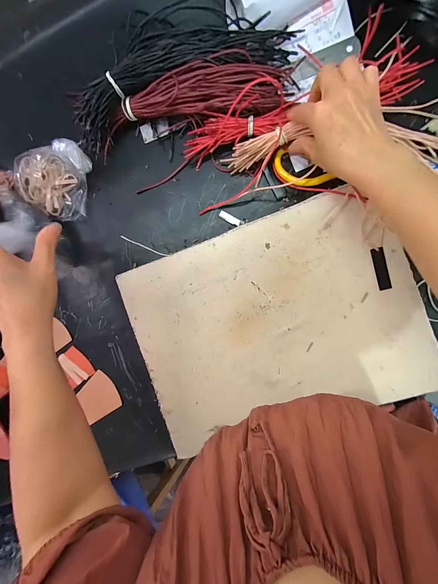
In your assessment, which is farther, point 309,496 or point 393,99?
point 393,99

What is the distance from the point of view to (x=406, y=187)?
0.231 meters

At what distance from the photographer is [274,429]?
0.262m

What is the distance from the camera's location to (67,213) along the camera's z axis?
15.86 inches

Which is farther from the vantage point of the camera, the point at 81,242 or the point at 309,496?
the point at 81,242

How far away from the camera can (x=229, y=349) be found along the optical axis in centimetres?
35.9

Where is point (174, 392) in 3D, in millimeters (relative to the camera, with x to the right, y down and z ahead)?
(-68, 152, 371)

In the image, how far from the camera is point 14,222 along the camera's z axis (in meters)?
0.358

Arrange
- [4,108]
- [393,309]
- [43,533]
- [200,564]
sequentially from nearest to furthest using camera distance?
[200,564] < [43,533] < [393,309] < [4,108]

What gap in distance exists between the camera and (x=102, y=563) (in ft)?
0.665

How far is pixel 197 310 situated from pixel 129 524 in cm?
24.0

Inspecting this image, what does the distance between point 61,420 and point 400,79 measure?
58.8cm

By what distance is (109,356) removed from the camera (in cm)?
40.8

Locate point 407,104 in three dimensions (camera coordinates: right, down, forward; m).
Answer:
(0.267, -0.267, 0.348)

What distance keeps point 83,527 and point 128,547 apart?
0.045 m

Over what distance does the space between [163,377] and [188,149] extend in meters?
0.347

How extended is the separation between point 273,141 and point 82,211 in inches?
12.39

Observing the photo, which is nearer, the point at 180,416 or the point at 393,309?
the point at 393,309

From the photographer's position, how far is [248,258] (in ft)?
1.156

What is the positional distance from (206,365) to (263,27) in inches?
18.43

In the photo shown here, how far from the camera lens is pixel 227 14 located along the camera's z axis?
0.341 m

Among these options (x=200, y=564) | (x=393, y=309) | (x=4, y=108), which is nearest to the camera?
(x=200, y=564)

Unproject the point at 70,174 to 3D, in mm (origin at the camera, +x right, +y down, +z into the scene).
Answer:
(-227, -179, 375)
